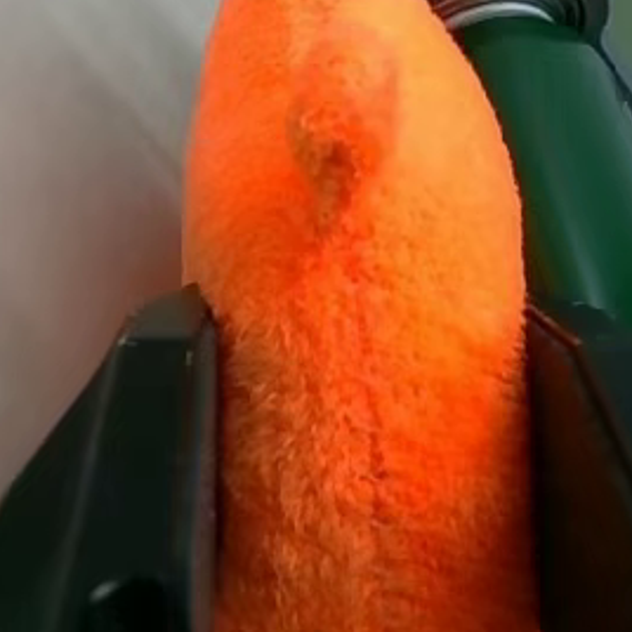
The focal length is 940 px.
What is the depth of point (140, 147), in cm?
15.0
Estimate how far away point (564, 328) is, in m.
0.084
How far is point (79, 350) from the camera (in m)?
0.114
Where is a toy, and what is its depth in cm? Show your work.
Location: (352, 373)
Endpoints: (221, 376), (525, 361)
Size in the image = sqrt((525 - 221)^2 + (376 - 361)^2) = 304 px
Actual size ≈ 2.7 cm
Depth = focal length * actual size / size in the image = 940 * 2.7 / 304 = 8.3 cm
